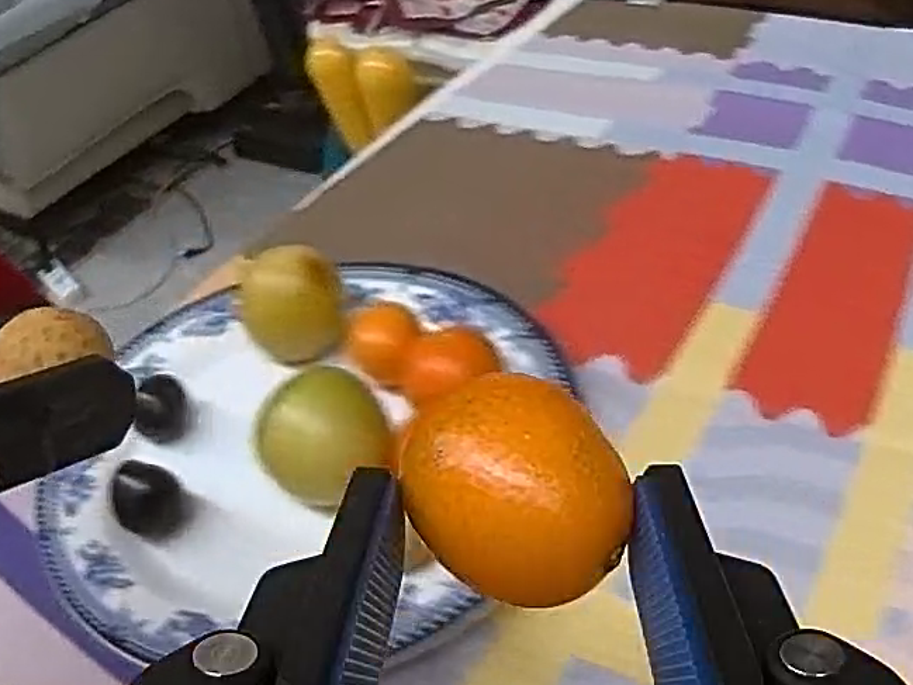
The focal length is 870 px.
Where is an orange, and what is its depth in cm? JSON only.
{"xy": [514, 485], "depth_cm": 11.0}
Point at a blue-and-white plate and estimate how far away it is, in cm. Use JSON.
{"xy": [147, 594], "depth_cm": 26.2}
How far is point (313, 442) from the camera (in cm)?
27.8
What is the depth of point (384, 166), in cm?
51.0
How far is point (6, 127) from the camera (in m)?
1.563
